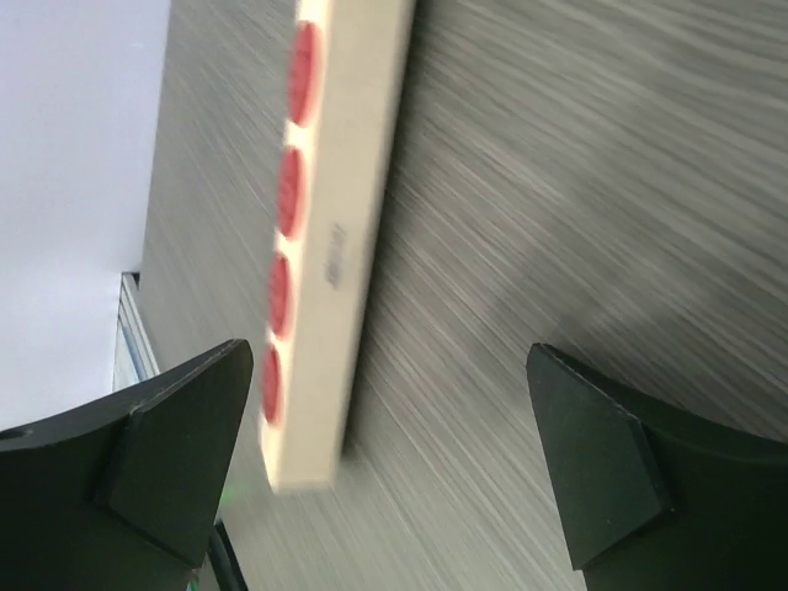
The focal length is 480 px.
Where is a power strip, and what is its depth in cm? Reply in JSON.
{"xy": [351, 42], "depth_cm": 16.4}
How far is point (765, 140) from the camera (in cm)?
10.3
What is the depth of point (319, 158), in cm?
17.5
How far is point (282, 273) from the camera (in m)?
0.202
